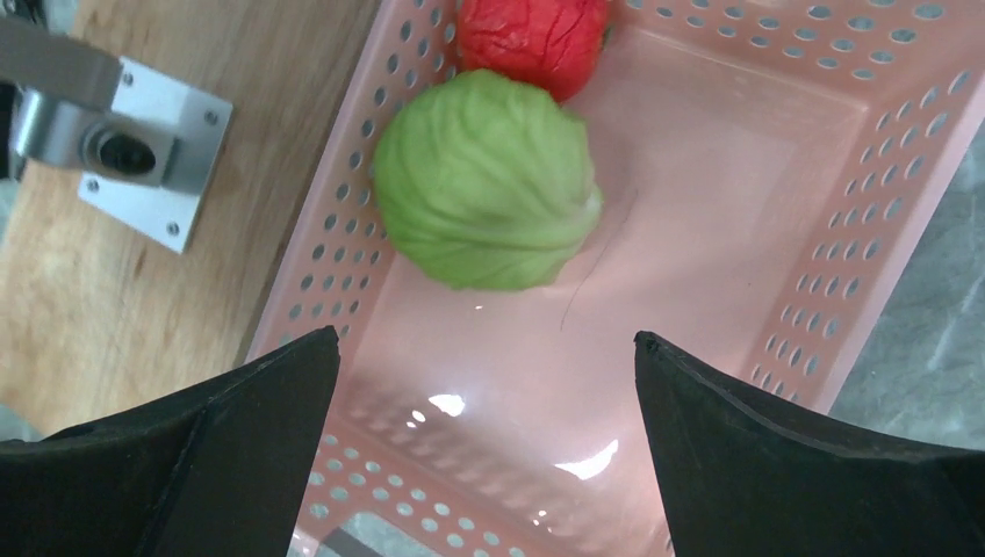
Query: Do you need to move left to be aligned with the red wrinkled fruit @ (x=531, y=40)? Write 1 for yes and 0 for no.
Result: 0
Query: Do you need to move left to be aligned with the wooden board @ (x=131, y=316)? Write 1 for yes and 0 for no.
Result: 1
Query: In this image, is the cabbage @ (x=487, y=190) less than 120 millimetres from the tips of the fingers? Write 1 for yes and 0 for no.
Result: 1
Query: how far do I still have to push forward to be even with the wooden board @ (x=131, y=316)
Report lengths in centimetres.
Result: 11 centimetres.
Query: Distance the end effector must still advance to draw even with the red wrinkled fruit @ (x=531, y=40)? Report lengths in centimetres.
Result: 13 centimetres.
